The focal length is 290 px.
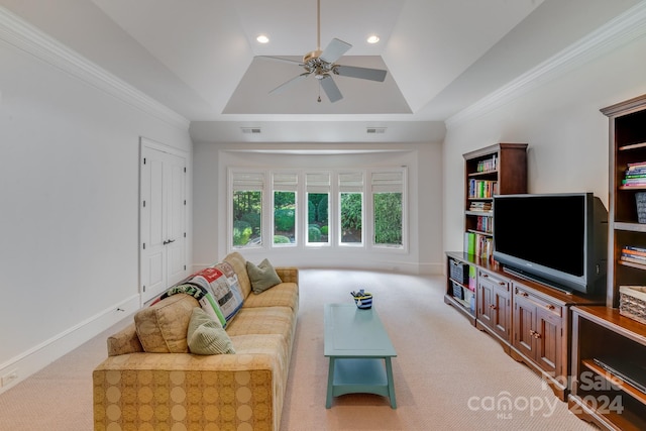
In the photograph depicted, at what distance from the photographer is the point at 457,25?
274cm

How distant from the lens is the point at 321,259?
20.6 ft

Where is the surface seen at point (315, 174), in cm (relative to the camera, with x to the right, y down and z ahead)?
(-17, -92, 636)

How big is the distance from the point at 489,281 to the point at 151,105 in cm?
505

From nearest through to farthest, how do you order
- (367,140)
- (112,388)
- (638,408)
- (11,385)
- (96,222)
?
(112,388), (638,408), (11,385), (96,222), (367,140)

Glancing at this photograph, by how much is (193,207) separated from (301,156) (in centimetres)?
247

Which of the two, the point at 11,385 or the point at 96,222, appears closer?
the point at 11,385

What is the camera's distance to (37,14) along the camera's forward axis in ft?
7.43

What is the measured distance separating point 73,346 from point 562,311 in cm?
444

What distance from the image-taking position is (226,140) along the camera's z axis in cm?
579

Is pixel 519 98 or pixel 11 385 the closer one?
pixel 11 385

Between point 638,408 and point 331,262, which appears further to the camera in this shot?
point 331,262

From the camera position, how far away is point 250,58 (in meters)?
3.95

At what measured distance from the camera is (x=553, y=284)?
8.29 ft

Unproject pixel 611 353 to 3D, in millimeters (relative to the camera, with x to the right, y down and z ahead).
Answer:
(2076, 996, 2057)

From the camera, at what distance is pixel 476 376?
7.98 ft

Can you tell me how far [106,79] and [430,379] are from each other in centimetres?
460

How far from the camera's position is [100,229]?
333 centimetres

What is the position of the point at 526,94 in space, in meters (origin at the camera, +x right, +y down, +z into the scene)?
(2.40, -1.43, 3.38)

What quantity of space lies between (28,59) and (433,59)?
3.98m

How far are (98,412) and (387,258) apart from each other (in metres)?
5.18

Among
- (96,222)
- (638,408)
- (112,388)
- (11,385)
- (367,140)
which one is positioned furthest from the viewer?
(367,140)

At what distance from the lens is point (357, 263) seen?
6.21 meters
